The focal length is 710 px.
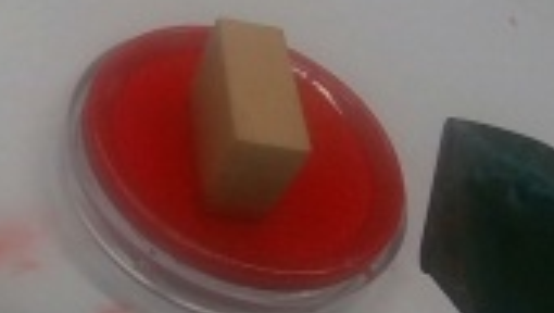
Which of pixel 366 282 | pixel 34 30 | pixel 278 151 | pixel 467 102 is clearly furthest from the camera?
pixel 467 102

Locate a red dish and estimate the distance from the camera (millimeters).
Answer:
[141, 154], 148 millimeters

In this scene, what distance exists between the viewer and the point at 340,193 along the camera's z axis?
16.5cm

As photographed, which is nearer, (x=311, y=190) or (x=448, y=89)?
(x=311, y=190)

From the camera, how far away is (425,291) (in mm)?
178

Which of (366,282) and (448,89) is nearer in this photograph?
(366,282)

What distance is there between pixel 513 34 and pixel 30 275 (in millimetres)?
205

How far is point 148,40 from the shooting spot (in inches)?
6.74

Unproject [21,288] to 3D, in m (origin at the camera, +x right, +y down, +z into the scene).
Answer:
(-0.050, 0.026, 0.134)

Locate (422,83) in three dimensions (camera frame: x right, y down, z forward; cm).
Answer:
(4.3, -2.3, 23.6)

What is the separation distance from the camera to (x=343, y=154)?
0.568 ft

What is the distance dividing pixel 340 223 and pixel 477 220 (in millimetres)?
63

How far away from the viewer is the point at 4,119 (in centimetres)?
15.9

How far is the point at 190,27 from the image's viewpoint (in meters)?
0.181

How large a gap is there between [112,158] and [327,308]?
5.5cm

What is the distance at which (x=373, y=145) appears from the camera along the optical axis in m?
0.178

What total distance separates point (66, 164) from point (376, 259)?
7.0 cm

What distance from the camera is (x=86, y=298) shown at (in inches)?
5.46

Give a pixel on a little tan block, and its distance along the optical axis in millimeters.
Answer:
[252, 119], 134 millimeters
